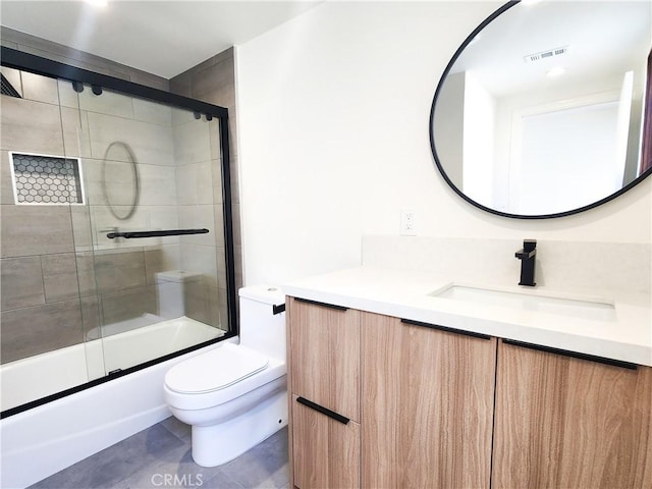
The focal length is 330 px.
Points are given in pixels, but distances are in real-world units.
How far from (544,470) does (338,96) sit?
163cm

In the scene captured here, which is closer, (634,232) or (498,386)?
(498,386)

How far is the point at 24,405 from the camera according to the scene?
1478 mm

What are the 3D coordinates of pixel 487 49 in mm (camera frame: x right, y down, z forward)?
(618, -747, 1261)

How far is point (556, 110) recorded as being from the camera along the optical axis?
1.15 m

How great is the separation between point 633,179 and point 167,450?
2.22 m

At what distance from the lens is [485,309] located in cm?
88

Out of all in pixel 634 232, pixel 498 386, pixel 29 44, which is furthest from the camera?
pixel 29 44

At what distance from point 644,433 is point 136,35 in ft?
8.99

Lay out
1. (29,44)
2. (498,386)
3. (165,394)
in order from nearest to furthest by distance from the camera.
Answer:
(498,386) < (165,394) < (29,44)

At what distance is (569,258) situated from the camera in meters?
1.15

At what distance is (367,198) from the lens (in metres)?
1.62

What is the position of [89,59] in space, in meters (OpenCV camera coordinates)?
(-1.59, -1.24, 2.21)

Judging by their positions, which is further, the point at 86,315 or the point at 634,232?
the point at 86,315

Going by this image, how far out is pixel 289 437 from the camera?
50.6 inches

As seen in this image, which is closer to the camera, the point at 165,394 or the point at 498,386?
the point at 498,386

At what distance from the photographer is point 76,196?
6.64 feet

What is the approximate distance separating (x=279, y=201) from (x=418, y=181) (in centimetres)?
88

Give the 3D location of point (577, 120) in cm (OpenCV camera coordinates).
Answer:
(85, -42, 112)

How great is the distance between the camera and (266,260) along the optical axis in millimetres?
2133

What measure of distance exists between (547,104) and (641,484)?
112cm

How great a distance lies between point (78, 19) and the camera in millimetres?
1808

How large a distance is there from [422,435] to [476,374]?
0.26 meters
